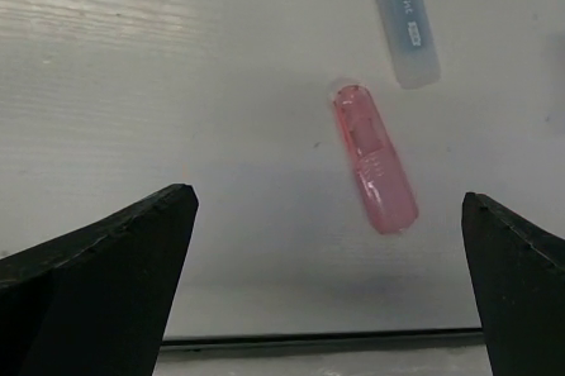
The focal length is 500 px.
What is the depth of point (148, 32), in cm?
23.9
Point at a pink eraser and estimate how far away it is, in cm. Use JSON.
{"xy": [385, 189], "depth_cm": 27.3}
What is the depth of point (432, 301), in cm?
30.4
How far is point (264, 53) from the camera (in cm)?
25.5
